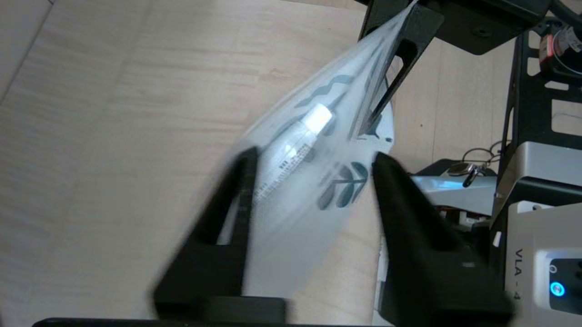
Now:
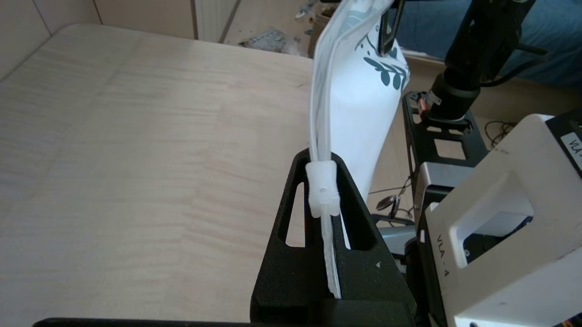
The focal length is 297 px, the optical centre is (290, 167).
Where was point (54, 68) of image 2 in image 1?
[60, 60]
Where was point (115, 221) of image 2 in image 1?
[135, 282]
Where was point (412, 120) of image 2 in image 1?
[524, 69]
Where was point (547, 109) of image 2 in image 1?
out of view
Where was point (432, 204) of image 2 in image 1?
[521, 203]
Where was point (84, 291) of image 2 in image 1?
out of view
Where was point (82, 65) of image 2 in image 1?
[88, 53]
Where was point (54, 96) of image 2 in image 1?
[64, 105]
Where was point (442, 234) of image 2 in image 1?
[525, 250]
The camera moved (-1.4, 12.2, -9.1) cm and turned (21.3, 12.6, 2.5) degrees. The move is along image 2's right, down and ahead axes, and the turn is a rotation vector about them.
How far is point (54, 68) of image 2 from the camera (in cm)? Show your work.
In image 1: (60, 60)
Lens distortion: small
Without the rotation = (60, 60) rotated by (-21.3, -12.6, -2.5) degrees = (-50, 178)
Shift in y = 178 - 68 = 110 px
Pixels from centre = 178 - 167 = 11 px
Depth = (focal length × move down - pixels from centre × move ahead) / shift = (297 × 12.2 - 11 × (-9.1)) / 110 = (3623.4 - (-100.1)) / 110 = 3723.5 / 110 = 33.9 cm
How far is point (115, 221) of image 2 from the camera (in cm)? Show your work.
In image 1: (135, 282)
Lens distortion: small
Without the rotation = (135, 282) rotated by (-21.3, -12.6, -2.5) degrees = (-19, 496)
Shift in y = 496 - 221 = 275 px
Pixels from centre = 496 - 167 = 329 px
Depth = (focal length × move down - pixels from centre × move ahead) / shift = (297 × 12.2 - 329 × (-9.1)) / 275 = (3623.4 - (-2993.9)) / 275 = 6617.3 / 275 = 24.1 cm
